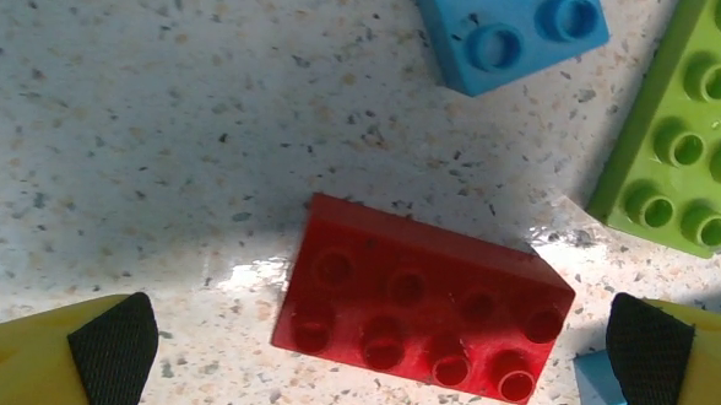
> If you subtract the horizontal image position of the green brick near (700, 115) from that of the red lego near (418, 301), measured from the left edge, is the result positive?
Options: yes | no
no
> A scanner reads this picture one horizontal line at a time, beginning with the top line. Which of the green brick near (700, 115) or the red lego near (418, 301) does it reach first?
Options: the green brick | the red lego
the green brick
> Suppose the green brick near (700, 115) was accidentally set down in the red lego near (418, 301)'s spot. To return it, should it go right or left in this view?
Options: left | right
right
